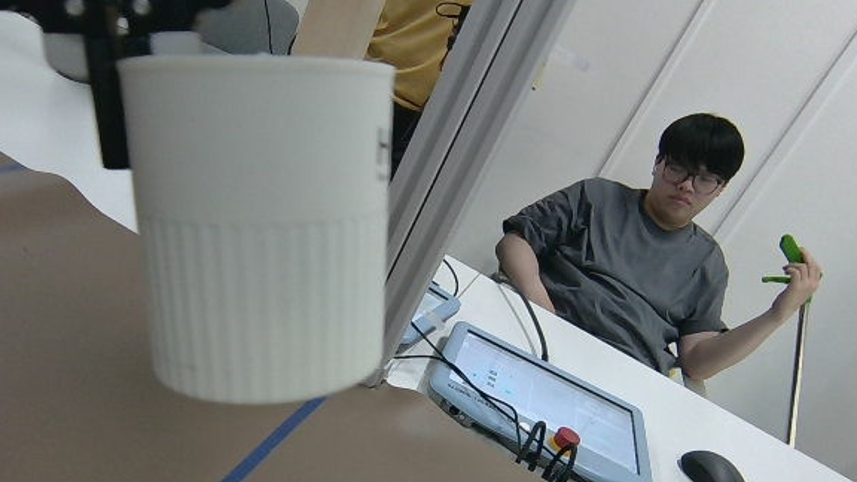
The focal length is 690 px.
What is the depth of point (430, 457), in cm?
57.4
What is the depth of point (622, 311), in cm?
160.0
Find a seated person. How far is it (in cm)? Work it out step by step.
Position in the image: (640, 270)
Opposite edges: (607, 181), (719, 372)
Size in the image = sqrt((719 - 607)^2 + (372 - 181)^2) = 221 px
Real size ≈ 54.8 cm
Distance = focal length * real size / size in the image = 690 * 54.8 / 221 = 171.1 cm
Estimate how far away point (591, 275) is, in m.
1.696
